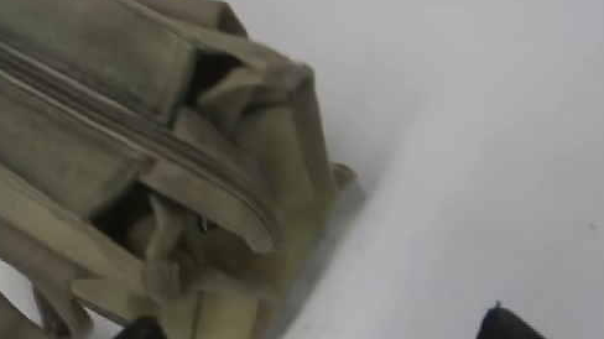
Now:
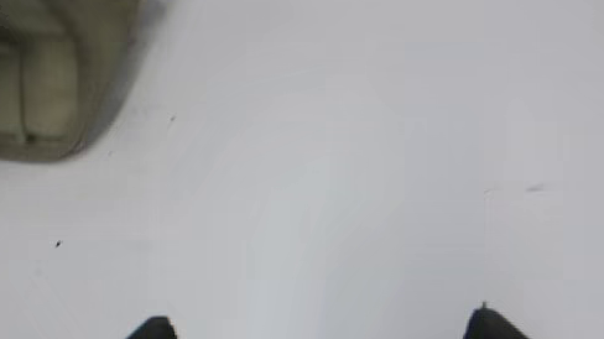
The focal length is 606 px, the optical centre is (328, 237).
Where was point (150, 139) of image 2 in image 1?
out of view
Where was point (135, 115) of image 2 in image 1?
[307, 332]
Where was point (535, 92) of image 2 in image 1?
out of view
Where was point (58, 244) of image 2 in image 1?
out of view
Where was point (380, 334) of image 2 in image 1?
out of view
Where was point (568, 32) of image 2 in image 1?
out of view
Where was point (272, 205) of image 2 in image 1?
out of view
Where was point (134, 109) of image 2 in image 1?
[307, 324]
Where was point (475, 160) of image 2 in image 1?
out of view
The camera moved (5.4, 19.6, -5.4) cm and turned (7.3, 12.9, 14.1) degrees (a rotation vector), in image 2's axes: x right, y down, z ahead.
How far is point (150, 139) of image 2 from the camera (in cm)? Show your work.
Match in image 1: out of view, so can't triangulate
Depth: about 39.4 cm
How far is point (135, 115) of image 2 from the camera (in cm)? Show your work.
Match in image 1: (307, 332)
Lens distortion: small
With the camera's turn undone = (307, 332) rotated by (-7.3, -12.9, -14.1) degrees = (201, 437)
Disparity in y = 437 - 115 = 322 px
Pixels from centre = 437 - 237 = 200 px
Depth = (focal length * move down - pixels from centre * move ahead) / disparity = (606 * 19.6 - 200 * (-5.4)) / 322 = (11877.6 - (-1080)) / 322 = 12957.6 / 322 = 40.2 cm
